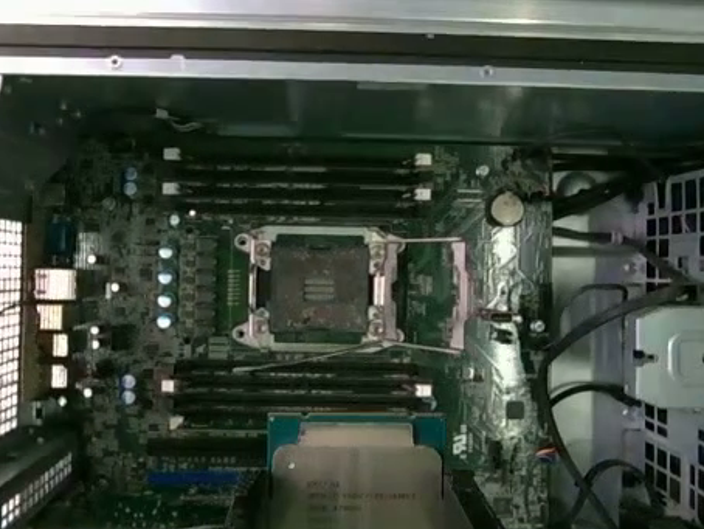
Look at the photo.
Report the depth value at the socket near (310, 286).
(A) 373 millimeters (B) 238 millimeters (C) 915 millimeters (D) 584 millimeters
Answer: A
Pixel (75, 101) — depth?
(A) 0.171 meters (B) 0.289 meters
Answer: B
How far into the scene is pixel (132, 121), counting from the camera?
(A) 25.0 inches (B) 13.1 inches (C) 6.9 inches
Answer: B
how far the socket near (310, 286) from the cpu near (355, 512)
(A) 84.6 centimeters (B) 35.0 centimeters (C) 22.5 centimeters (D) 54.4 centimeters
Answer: C
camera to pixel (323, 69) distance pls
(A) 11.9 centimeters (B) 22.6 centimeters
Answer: B
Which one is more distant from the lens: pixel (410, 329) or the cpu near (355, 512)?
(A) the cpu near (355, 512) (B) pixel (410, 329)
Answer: B
